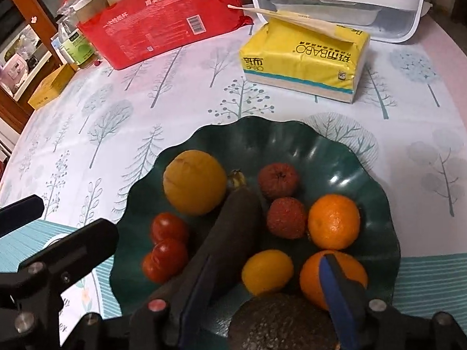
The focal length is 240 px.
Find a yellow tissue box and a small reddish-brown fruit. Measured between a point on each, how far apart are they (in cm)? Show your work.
Yellow tissue box: at (285, 55), depth ≈ 21.4 cm
Small reddish-brown fruit: at (285, 213), depth ≈ 16.4 cm
Difference across the image ≈ 15.7 cm
Depth difference = 21.4 - 16.4 = 5.0 cm
Total distance = √(difference across the image² + depth difference²) = √(15.7² + 5.0²) = 16.5 cm
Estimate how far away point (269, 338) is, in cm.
11.2
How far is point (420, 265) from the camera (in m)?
0.162
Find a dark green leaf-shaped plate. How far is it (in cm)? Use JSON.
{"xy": [251, 143], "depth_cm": 21.2}
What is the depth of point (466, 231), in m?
0.162
